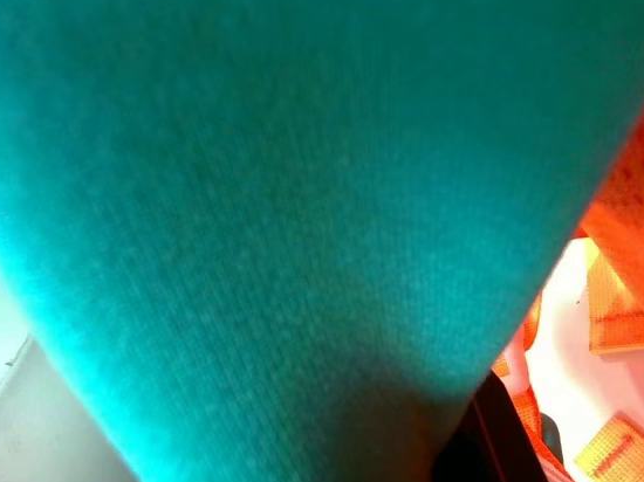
distance camera to the spot at pixel (467, 404) (centimeters) = 6.5
depth reading for the spot at pixel (465, 343) (centimeters) = 6.2
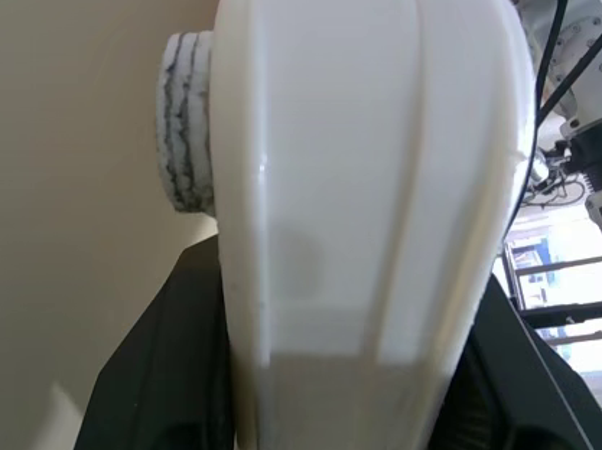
distance camera to the spot at pixel (198, 35) (centimeters) = 6.1
depth reading for the spot at pixel (386, 416) (centimeters) = 6.5
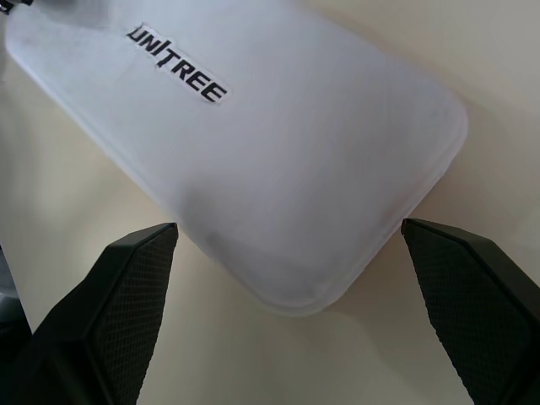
distance camera to the spot at pixel (389, 178) (centimeters) = 10.1
depth reading for the spot at pixel (123, 312) (centimeters) = 6.5
